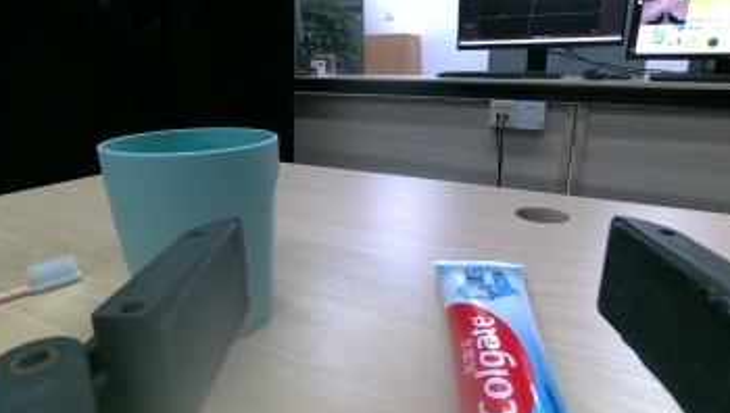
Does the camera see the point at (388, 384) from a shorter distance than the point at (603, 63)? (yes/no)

Yes.

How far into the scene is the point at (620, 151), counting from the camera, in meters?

1.30

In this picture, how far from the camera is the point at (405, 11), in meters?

2.80

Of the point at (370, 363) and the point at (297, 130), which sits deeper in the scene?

point at (297, 130)

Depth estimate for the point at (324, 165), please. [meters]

1.77

